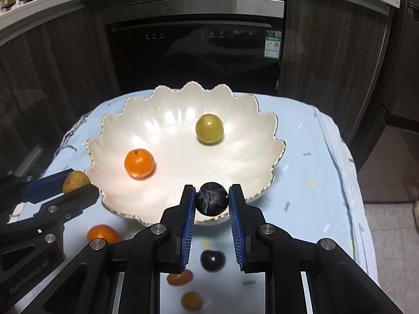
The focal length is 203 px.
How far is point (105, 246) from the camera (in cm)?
6.1
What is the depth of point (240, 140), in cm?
33.6
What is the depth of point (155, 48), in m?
0.598
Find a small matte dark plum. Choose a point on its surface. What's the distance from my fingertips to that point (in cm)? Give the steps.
Where the fingertips would meet: at (213, 191), depth ≈ 12.9 cm
Small matte dark plum: at (211, 198), depth ≈ 11.7 cm
Ahead = object depth − fingertip depth = 11.7 − 12.9 = -1.2 cm
Right of the fingertips ≈ -0.1 cm
Down from the fingertips ≈ 0.2 cm
Straight-line distance = √(ahead² + right² + down²) = √((-1.2)² + (-0.1)² + 0.2²) = 1.2 cm
